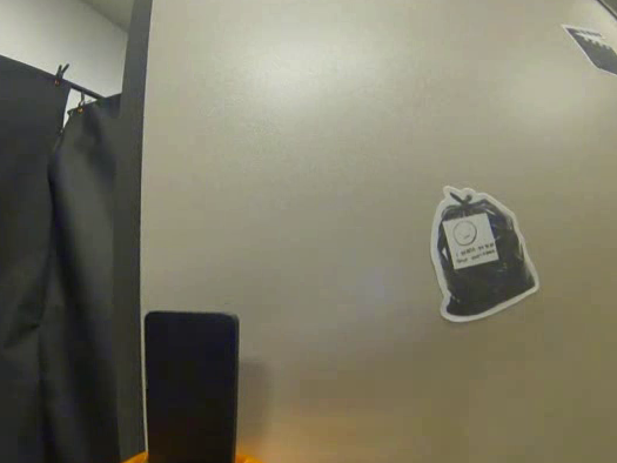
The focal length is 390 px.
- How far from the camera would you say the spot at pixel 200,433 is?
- Roughly 10.2 centimeters.
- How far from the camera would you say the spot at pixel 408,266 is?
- Roughly 14.9 centimeters.
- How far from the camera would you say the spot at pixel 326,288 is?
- Roughly 15.2 centimeters.
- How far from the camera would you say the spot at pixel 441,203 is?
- Roughly 15.3 centimeters.
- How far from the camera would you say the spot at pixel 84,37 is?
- Roughly 148.1 centimeters.
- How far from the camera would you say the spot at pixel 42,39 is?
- Roughly 126.0 centimeters.
